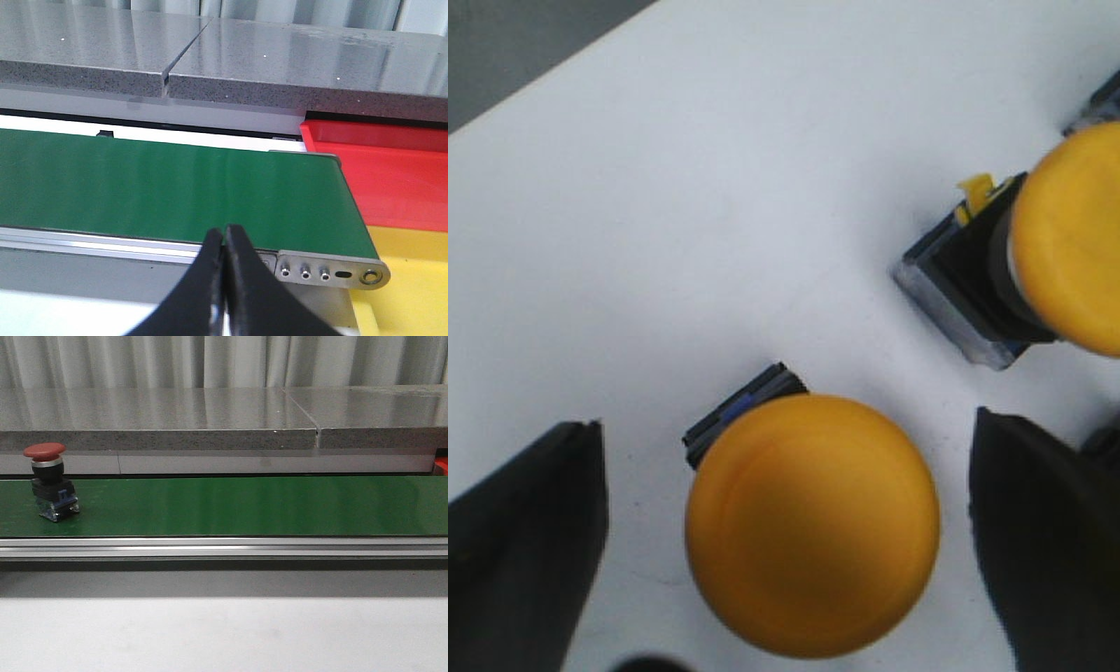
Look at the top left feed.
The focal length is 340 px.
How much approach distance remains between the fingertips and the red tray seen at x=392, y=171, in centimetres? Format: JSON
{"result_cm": 35.8}
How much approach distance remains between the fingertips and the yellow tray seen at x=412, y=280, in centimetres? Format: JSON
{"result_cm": 16.6}
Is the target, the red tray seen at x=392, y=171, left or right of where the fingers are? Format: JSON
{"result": "right"}
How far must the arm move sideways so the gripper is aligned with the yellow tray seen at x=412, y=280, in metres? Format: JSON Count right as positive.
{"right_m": 0.172}
